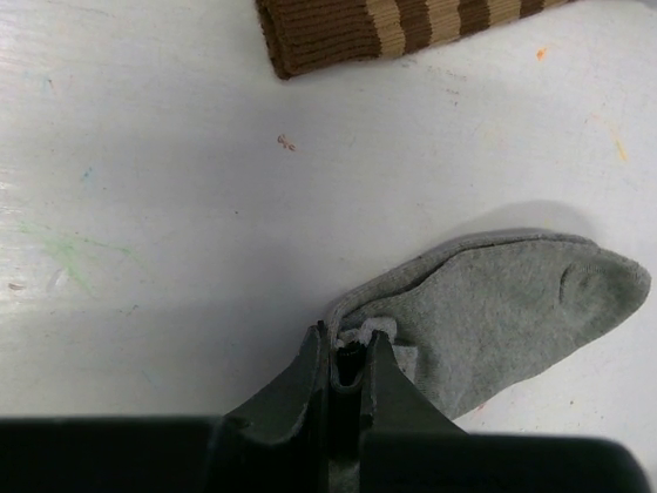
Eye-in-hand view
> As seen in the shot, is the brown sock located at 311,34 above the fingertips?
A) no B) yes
B
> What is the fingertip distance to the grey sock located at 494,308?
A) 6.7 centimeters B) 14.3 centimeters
A
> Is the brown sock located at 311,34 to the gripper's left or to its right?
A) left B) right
A
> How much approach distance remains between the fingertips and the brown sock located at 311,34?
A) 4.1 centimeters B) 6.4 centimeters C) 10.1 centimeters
A
